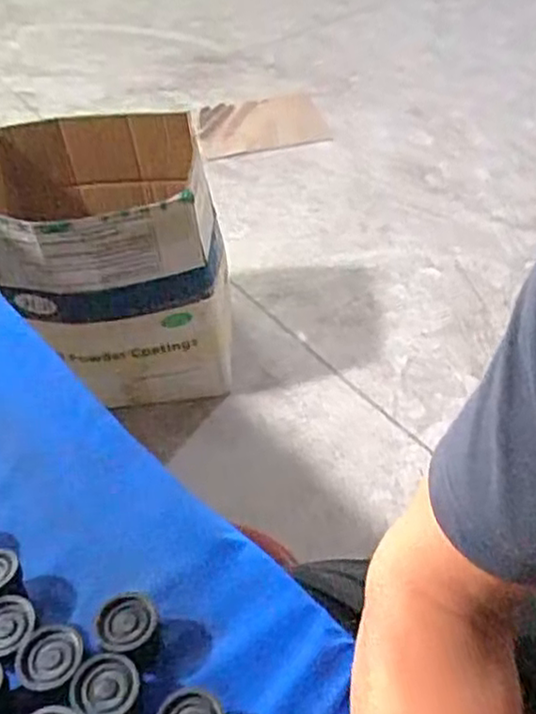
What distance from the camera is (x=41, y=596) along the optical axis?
430mm

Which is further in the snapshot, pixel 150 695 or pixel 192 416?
pixel 192 416

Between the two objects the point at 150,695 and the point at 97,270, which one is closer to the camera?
the point at 150,695

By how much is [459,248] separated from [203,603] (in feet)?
5.310

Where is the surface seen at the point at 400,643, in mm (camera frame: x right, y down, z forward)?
(63, 137, 321)

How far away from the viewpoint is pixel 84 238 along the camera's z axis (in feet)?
3.722

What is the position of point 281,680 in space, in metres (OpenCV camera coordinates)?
(0.008, 0.185, 0.385)

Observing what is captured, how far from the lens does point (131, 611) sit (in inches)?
15.37

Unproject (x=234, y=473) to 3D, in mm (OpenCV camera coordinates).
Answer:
(-64, 228, 1344)

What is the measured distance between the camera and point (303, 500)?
1.301 metres

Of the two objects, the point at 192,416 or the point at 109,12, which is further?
the point at 109,12

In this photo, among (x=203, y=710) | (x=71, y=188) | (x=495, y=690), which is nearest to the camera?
(x=495, y=690)

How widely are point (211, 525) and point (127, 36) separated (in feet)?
8.165

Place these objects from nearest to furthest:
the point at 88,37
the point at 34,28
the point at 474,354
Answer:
the point at 474,354 < the point at 34,28 < the point at 88,37

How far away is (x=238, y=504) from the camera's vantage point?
4.261 feet

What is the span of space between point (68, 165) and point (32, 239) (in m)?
0.249

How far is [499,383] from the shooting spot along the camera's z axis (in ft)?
0.971

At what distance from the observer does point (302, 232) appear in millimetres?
1906

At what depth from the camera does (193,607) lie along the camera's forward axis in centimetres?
41.9

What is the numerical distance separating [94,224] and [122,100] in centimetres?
159.5

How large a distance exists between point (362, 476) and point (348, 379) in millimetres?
248

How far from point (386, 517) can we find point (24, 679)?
38.06 inches

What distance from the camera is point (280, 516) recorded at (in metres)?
1.286
